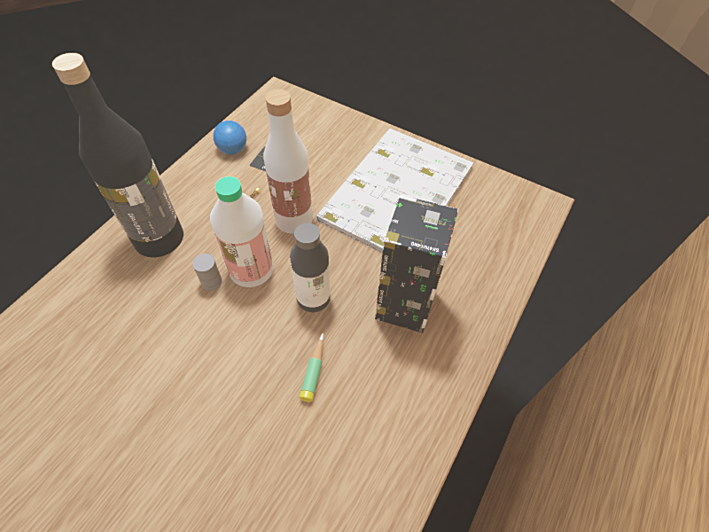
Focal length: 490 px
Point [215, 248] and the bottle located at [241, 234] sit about 156 millimetres from each other.
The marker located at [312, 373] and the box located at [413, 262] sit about 199 millimetres from each other.
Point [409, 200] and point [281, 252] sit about 257 millimetres from each other.
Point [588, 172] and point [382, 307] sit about 1840 millimetres from each other.
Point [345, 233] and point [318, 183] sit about 117 millimetres from each other.
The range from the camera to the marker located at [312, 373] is 621 millimetres.
